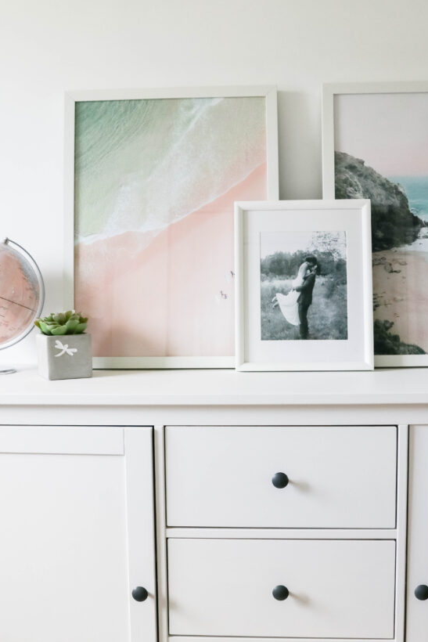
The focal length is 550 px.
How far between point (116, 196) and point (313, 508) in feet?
3.01

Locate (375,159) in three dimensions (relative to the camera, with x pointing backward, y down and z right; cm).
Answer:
(-143, -42, 42)

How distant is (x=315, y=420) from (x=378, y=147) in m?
0.76

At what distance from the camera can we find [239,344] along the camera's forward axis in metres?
1.35

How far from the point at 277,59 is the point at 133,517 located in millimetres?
1188

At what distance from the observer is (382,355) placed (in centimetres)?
141

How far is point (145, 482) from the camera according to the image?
1097 millimetres

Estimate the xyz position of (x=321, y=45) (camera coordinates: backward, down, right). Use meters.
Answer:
(-1.45, -0.71, 0.28)

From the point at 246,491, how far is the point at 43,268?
0.82 m

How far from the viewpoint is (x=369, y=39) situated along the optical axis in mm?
1438

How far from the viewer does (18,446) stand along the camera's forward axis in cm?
111

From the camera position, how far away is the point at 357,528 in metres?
1.09

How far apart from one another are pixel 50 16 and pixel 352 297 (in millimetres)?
1087

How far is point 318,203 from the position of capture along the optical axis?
1.38m

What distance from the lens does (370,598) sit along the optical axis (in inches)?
43.0

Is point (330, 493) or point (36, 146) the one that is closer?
point (330, 493)

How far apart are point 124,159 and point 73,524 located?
36.0 inches

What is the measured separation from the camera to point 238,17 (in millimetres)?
1444

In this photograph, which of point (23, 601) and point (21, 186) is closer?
point (23, 601)

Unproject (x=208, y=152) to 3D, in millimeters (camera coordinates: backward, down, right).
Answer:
(-1440, -440, -15)
